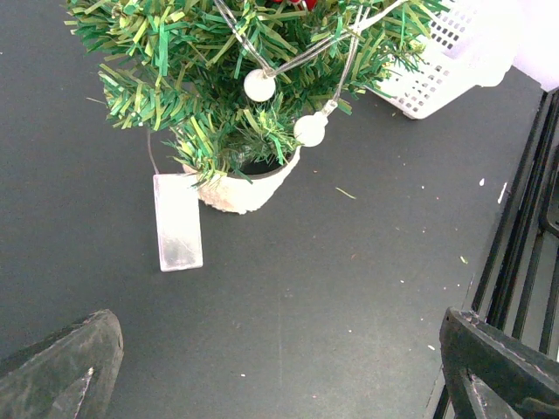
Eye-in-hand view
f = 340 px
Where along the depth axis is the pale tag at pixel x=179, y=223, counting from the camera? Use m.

0.279 m, roughly.

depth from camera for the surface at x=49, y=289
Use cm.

Its depth is about 25.3 cm.

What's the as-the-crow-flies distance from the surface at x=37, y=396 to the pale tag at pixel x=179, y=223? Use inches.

About 8.6 in apart.

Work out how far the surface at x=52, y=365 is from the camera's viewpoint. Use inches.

The depth is 2.7 in.

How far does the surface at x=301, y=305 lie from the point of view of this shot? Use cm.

29.6 cm or so.

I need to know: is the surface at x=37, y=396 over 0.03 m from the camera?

yes

